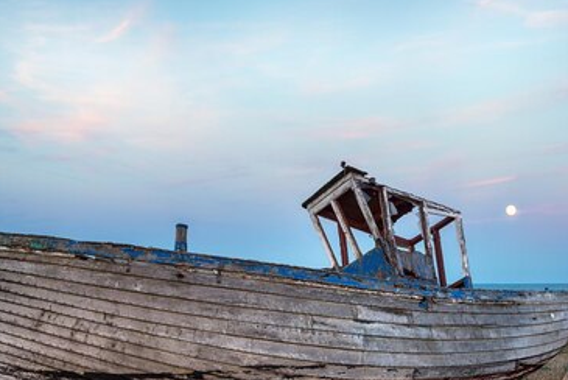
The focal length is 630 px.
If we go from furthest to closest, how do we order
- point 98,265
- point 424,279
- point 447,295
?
1. point 424,279
2. point 447,295
3. point 98,265

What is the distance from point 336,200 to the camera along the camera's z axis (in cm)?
1008

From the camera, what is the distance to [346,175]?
9.65 metres

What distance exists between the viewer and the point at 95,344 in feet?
22.6

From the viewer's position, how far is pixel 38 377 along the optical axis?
6.96 meters

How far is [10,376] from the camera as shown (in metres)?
6.98

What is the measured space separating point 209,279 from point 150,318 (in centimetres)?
75

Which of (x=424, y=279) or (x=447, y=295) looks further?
(x=424, y=279)

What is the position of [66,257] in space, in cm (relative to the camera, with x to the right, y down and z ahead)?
(-230, 73, 688)

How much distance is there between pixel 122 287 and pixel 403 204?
5497mm

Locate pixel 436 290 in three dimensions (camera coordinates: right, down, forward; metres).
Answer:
(2.03, 1.34, 8.21)

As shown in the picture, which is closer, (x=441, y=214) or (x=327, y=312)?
(x=327, y=312)

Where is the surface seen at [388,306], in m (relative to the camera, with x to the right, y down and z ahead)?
(1.31, 1.46, 7.77)

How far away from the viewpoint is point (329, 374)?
7314mm

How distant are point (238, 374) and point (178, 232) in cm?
182

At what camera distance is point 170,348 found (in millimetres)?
6918

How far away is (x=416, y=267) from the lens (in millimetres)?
10173

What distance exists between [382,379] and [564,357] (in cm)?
638

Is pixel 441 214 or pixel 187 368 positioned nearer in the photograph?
pixel 187 368

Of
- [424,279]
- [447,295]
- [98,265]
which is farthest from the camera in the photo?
[424,279]

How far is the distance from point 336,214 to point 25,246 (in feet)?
15.7

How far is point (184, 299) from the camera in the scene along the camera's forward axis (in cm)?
695

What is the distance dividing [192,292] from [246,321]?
2.27ft
